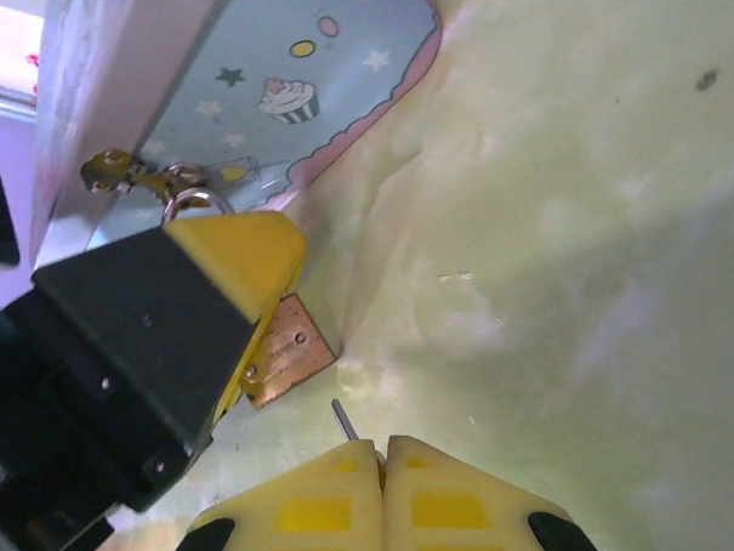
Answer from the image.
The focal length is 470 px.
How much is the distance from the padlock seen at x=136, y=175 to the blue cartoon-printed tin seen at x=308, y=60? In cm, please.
7.0 cm
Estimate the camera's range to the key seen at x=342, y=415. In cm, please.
14.9 cm
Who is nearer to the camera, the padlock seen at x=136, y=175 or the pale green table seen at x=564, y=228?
the pale green table
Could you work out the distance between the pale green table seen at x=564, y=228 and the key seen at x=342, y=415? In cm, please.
8.8 cm
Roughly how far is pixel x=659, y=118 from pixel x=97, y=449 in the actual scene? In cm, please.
14.6 cm
